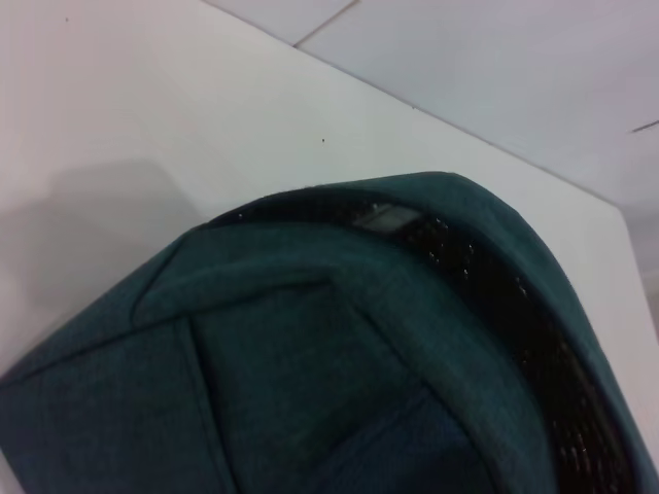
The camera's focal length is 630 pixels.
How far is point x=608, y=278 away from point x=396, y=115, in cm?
41.4 centimeters
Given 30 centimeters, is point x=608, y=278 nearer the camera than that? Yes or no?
no
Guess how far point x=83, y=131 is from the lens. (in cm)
29.9 centimeters
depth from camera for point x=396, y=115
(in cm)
51.8 centimeters
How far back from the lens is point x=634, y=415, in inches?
28.2 inches
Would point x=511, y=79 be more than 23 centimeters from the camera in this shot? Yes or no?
yes
